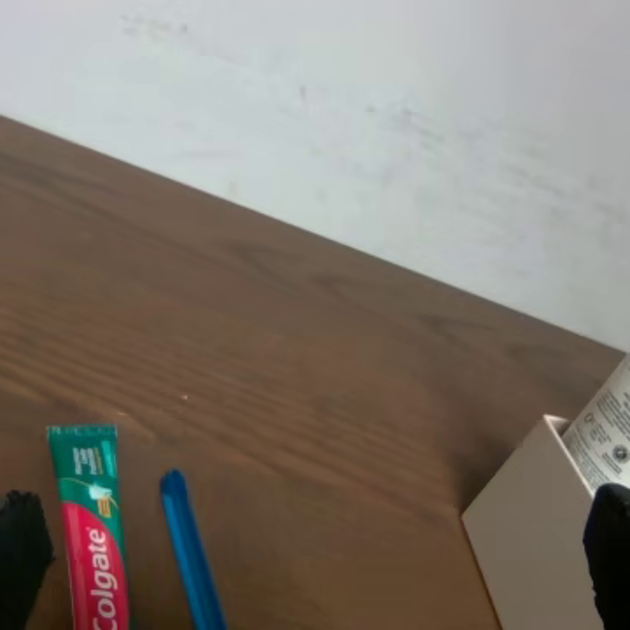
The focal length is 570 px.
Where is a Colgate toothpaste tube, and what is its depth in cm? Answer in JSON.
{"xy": [83, 445], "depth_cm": 28.3}
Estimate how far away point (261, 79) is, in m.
0.547
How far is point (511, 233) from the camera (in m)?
0.612
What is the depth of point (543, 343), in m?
0.615
